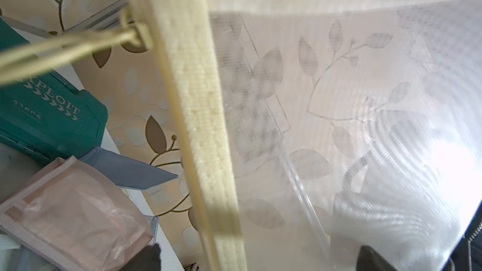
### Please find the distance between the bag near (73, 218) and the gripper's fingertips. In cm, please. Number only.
37.6

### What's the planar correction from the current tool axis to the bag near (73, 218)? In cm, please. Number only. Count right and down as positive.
(-28.7, 16.6)

